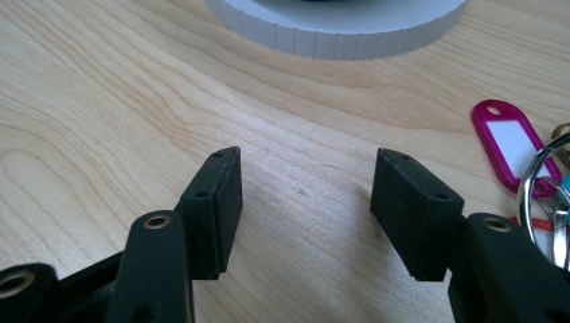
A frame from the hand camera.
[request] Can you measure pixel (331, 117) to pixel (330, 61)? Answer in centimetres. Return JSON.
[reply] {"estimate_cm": 3.5}
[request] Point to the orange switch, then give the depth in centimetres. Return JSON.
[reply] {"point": null, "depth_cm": null}
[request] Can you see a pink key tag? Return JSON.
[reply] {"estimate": true}
